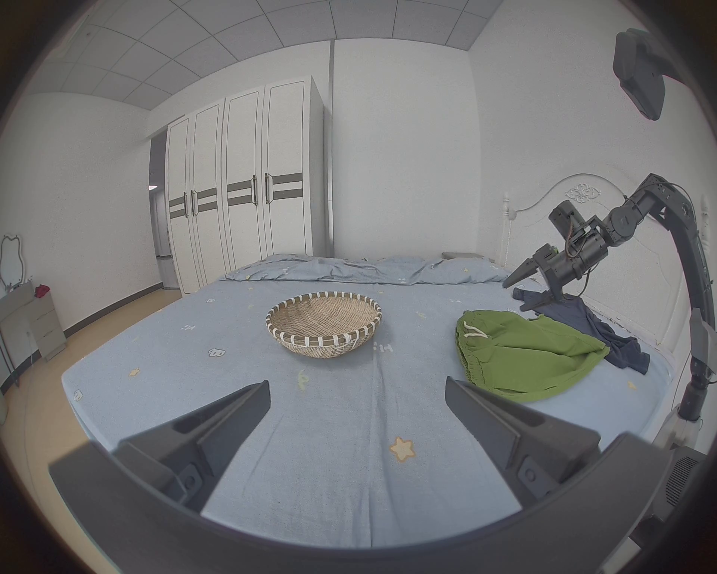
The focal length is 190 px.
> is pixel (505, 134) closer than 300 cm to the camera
yes
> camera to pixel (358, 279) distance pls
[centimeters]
94.9
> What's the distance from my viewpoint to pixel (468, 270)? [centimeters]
96.1
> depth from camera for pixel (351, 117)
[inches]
60.6
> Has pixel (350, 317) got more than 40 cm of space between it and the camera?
yes
